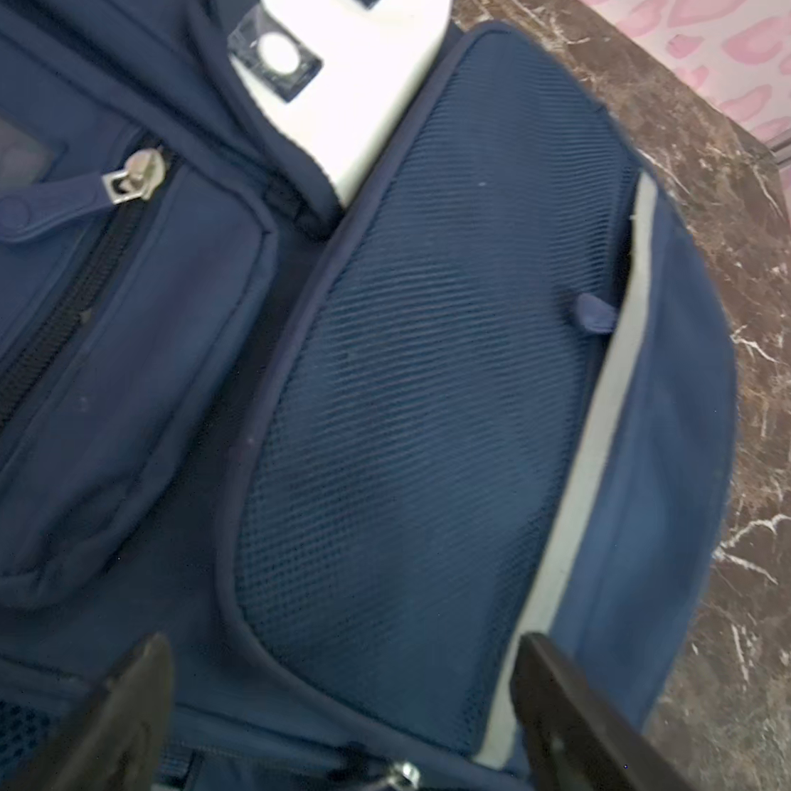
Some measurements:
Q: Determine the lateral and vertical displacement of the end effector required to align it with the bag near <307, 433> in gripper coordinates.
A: 0.7 centimetres to the left and 2.1 centimetres up.
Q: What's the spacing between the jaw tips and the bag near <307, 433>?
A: 5.2 centimetres.
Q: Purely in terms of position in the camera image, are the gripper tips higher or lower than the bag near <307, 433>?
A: Lower.
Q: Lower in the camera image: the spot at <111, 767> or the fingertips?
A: The spot at <111, 767>.
